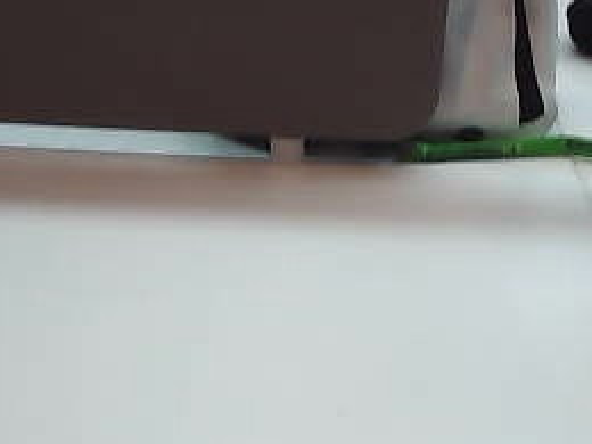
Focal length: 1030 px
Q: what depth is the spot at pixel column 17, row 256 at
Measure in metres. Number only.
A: 0.579
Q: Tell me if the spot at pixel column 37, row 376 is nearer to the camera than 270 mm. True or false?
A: False.
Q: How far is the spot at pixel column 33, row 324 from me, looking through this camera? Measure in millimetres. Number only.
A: 503
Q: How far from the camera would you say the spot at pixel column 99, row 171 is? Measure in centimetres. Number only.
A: 71.2
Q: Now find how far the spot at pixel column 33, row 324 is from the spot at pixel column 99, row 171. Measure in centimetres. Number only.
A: 22.5
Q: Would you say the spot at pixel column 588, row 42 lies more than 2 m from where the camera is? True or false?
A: False.
